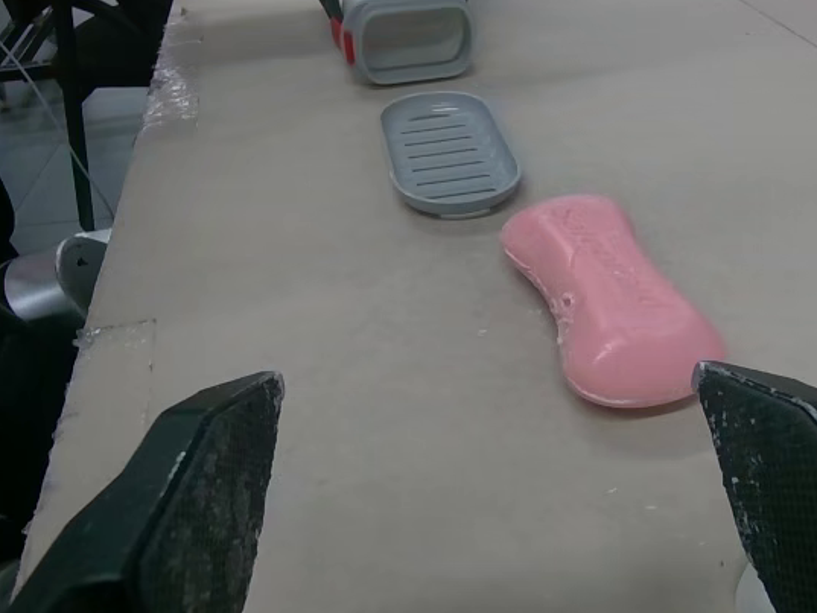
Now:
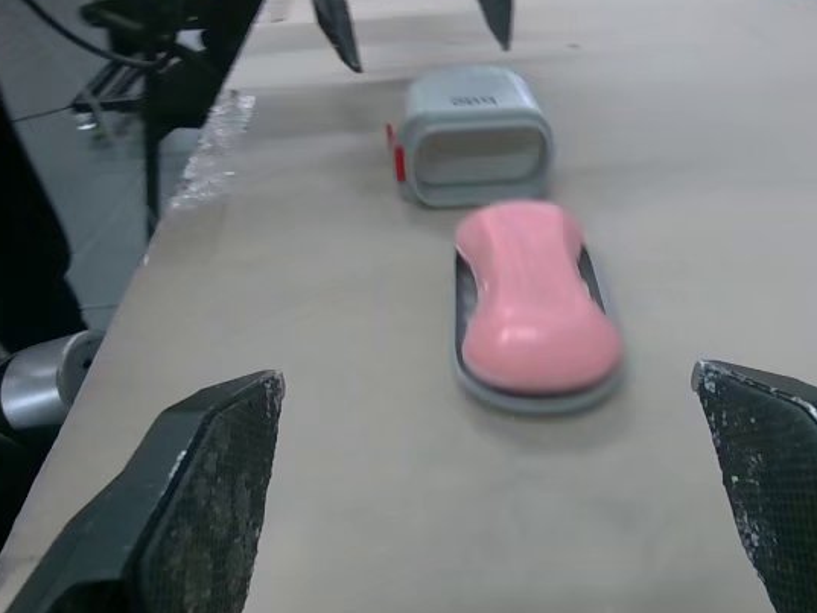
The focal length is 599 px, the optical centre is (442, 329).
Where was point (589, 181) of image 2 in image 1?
[508, 58]
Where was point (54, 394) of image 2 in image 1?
[56, 290]
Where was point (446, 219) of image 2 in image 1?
[389, 94]
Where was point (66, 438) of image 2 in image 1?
[110, 259]
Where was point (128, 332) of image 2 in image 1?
[139, 190]
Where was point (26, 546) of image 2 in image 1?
[102, 320]
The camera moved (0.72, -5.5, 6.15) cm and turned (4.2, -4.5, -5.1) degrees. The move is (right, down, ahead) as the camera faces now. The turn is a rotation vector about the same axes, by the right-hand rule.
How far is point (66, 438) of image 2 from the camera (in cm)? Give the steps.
Same point in image 1: (110, 259)
Lens distortion: small
Without the rotation = (110, 259) rotated by (-4.2, 4.5, 5.1) degrees = (176, 279)
Shift in y = 279 - 438 = -159 px
Pixels from centre = 279 - 329 = -50 px
Depth = (focal length × move down - pixels from centre × move ahead) / shift = (599 × (-5.5) - (-50) × 6.15) / (-159) = (-3294.5 - (-307.5)) / (-159) = -2987 / (-159) = 18.8 cm
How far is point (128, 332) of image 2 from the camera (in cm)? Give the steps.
Same point in image 1: (139, 190)
Lens distortion: small
Without the rotation = (139, 190) rotated by (-4.2, 4.5, 5.1) degrees = (211, 217)
Shift in y = 217 - 332 = -115 px
Pixels from centre = 217 - 329 = -112 px
Depth = (focal length × move down - pixels from centre × move ahead) / shift = (599 × (-5.5) - (-112) × 6.15) / (-115) = (-3294.5 - (-688.8)) / (-115) = -2605.7 / (-115) = 22.7 cm
